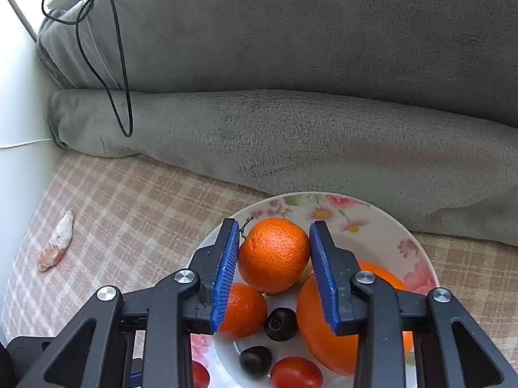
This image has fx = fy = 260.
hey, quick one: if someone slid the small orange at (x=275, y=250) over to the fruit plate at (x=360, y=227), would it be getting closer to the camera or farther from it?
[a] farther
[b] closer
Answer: a
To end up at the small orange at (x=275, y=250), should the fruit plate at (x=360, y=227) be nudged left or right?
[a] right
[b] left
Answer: b
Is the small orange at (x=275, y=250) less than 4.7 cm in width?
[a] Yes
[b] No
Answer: a
